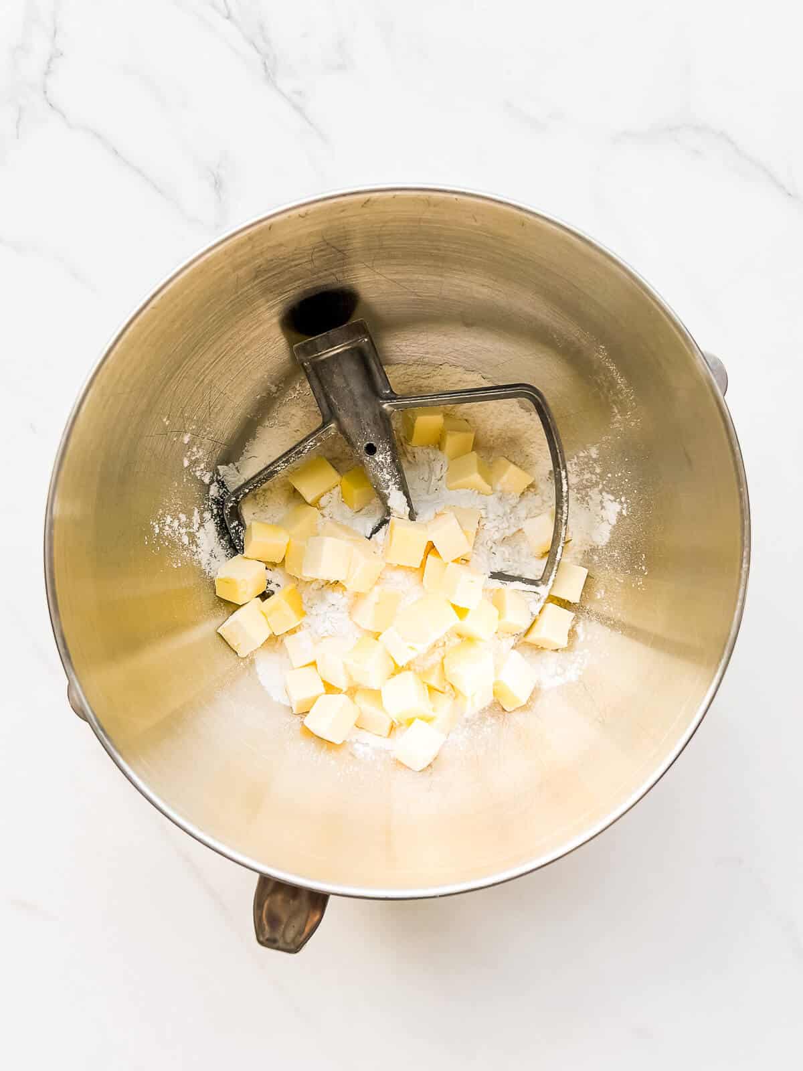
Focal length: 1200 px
[request] For this image, determine the depth of the metal beater.
A: 0.439 meters
B: 0.813 meters
[reply] A
[request] For this image, determine the depth of the stainless steel mixing bowl.
A: 0.880 meters
B: 0.216 meters
C: 0.436 meters
[reply] C
[request] For this image, determine the depth of the metal bowl rim.
A: 0.896 meters
B: 0.382 meters
C: 0.585 meters
[reply] B
